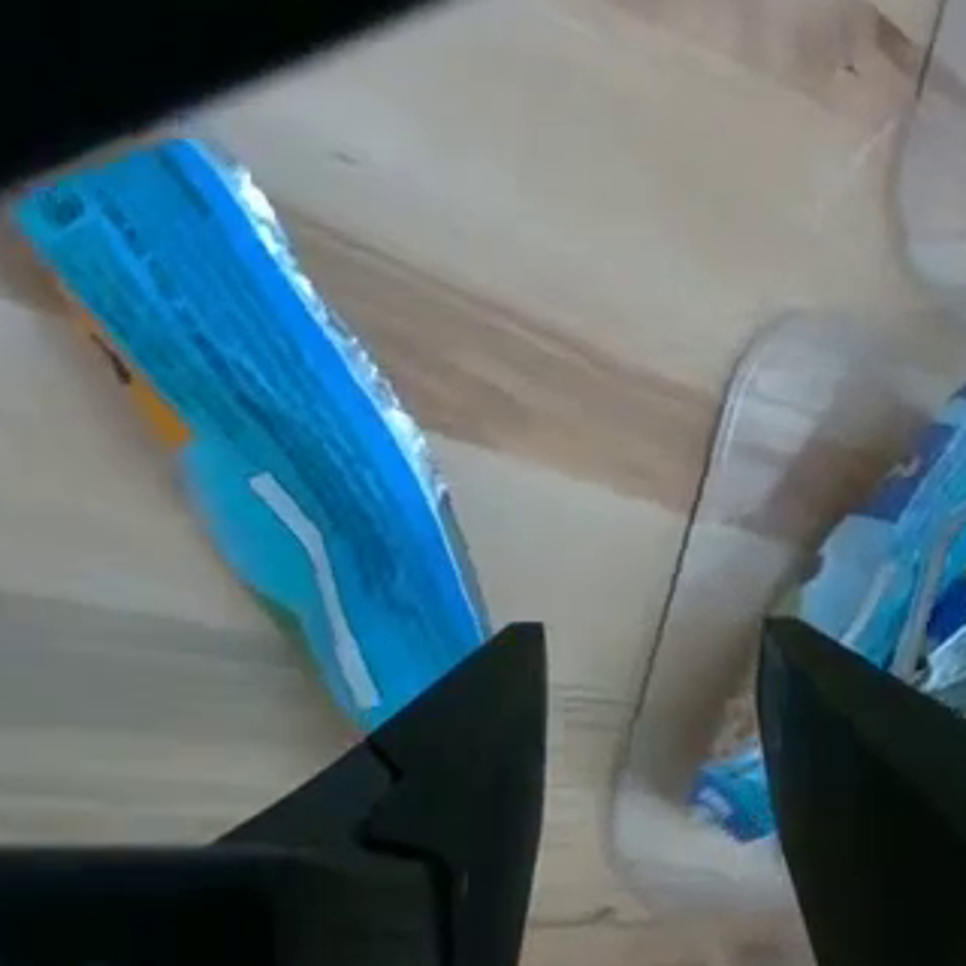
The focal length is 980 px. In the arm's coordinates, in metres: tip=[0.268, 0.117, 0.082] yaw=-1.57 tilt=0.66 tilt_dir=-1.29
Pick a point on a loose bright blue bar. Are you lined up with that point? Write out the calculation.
Loose bright blue bar: pixel (249, 433)
Where the gripper would land, going straight down: (415, 566)
Error right in the picture ~ -0.024 m
Error up in the picture ~ 0.022 m
Picture right, in the arm's axes = (cos(yaw), sin(yaw)) = (cos(-1.57), sin(-1.57)) = (0.001, -1.000)
Picture up, in the arm's axes = (-sin(yaw), cos(yaw)) = (1.000, 0.001)
Move = error right * picture right + error up * picture up = -0.024 * (0.001, -1.000) + 0.022 * (1.000, 0.001) = (0.022, 0.024) m
Target = tip + move = (0.268, 0.117) + (0.022, 0.024) = (0.290, 0.141) m
Length of the move = sqrt(0.022**2 + 0.024**2) = 0.033 m
Lined up (within 0.02 m)? 0.033 >= 0.02, so no
